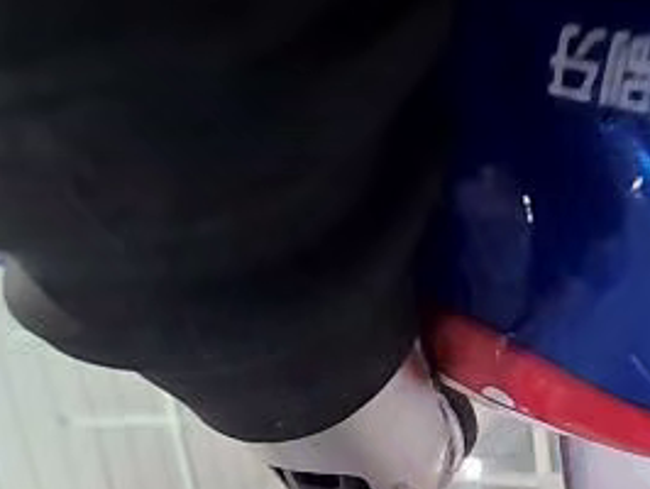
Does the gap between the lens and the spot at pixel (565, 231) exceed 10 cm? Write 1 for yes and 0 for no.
0
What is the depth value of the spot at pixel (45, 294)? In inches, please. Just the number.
2.7
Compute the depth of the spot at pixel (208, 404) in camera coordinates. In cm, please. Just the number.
7.7
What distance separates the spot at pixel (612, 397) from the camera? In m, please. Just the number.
0.075
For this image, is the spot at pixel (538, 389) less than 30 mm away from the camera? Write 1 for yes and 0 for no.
0
